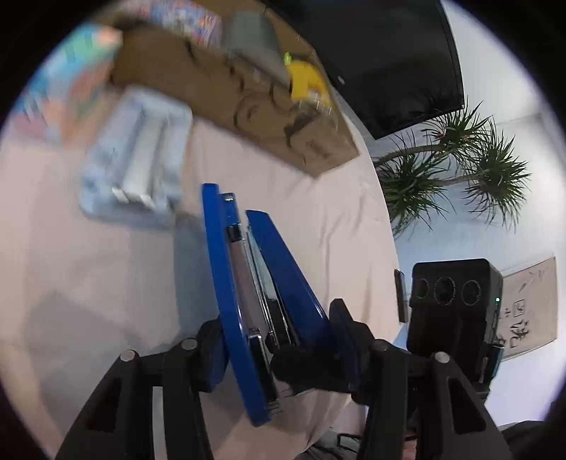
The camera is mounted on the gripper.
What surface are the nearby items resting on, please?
They are resting on a pale, light-coloured tabletop.
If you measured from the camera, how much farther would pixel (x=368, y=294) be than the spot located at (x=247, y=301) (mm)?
271
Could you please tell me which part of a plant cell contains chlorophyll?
Chlorophyll is found in the chloroplasts.
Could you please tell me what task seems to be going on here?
Gripping an object on a table
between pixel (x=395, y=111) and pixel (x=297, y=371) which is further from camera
pixel (x=395, y=111)
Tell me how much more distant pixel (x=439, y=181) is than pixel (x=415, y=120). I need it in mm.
198
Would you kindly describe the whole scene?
A wide-angle view shows black gripper fingers around a blue and silver object on a pale tabletop. Behind it are a clear plastic-looking item and a brown box holding several things. A dark screen-like panel, a spiky green plant and a white wall with a picture are also in view.
